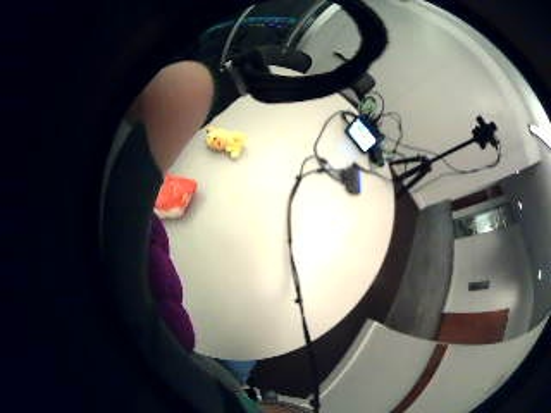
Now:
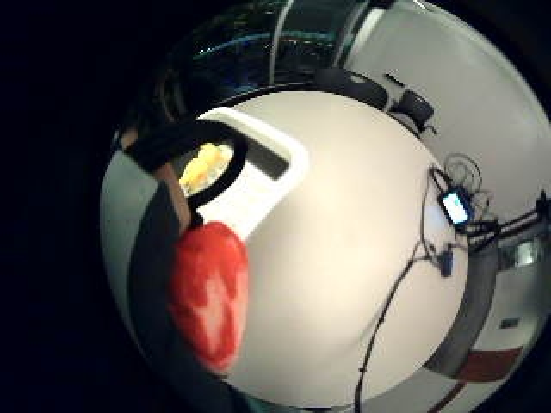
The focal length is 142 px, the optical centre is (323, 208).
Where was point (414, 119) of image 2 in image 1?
[356, 91]
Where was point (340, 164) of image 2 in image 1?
[243, 104]
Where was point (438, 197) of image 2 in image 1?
[345, 129]
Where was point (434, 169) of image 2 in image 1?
[348, 113]
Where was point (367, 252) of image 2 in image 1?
[248, 155]
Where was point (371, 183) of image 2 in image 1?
[265, 113]
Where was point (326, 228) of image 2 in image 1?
hidden
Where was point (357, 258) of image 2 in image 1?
[238, 160]
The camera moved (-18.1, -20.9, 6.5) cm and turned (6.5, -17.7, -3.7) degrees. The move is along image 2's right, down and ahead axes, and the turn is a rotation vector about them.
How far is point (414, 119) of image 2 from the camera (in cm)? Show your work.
In image 1: (356, 91)
Lens distortion: too large to triangulate
Depth ~ 125.8 cm
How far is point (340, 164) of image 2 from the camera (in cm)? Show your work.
In image 1: (243, 104)
Lens distortion: too large to triangulate
Depth ~ 39.3 cm
